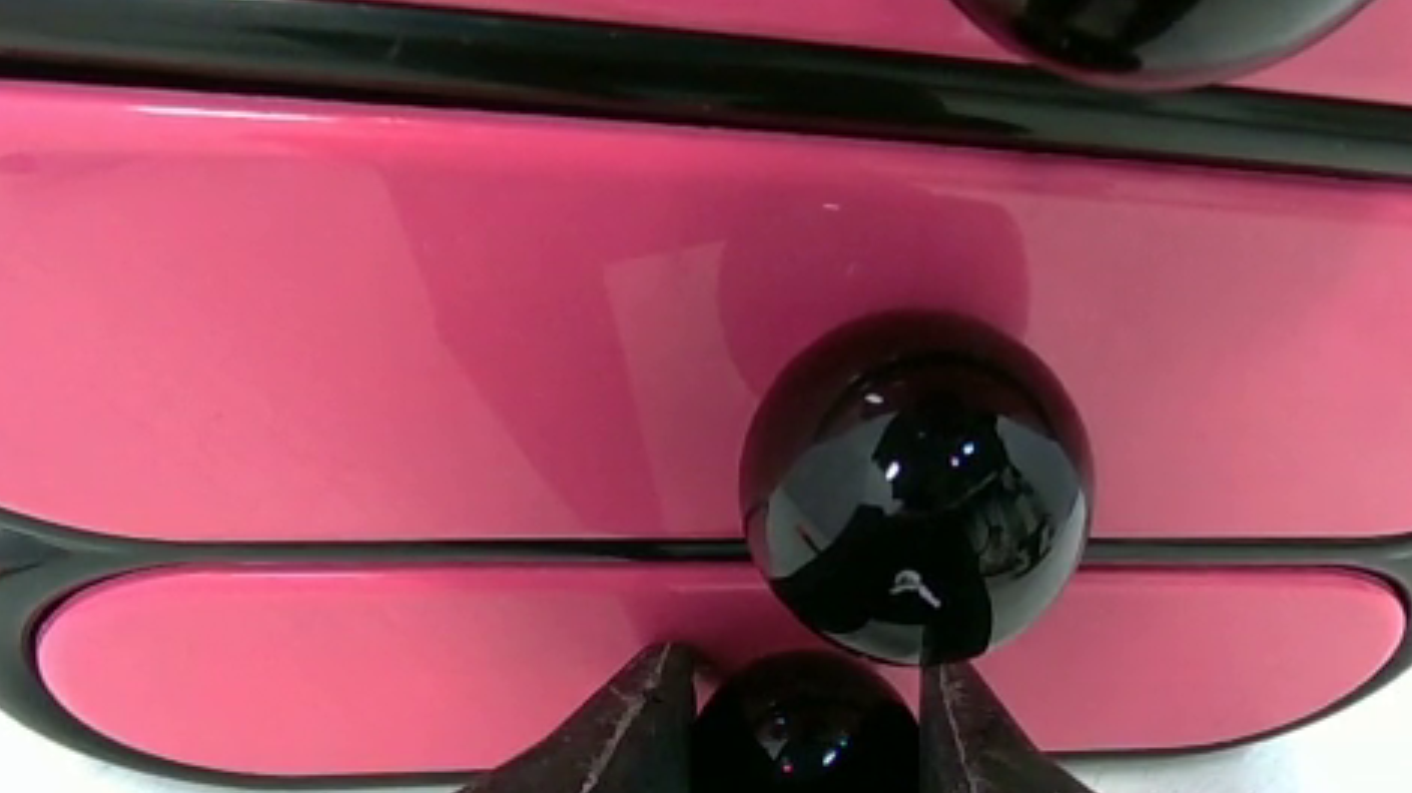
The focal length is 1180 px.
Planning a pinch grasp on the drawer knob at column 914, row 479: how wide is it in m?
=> around 0.028 meters
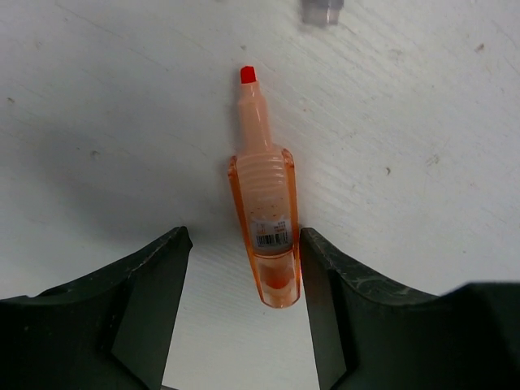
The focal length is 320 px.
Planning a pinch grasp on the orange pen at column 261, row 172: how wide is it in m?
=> around 0.027 meters
